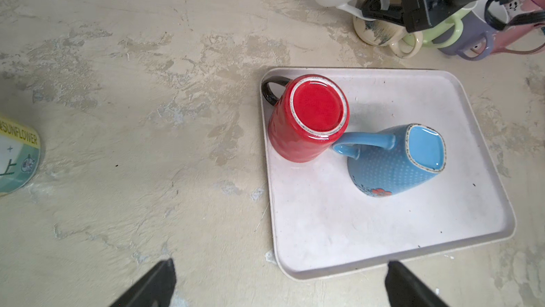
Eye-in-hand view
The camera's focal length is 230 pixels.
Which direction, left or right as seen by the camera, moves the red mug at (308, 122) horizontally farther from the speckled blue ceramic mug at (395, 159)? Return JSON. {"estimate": "left"}
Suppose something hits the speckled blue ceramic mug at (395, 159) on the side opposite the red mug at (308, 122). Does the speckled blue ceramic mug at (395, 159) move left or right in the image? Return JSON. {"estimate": "left"}
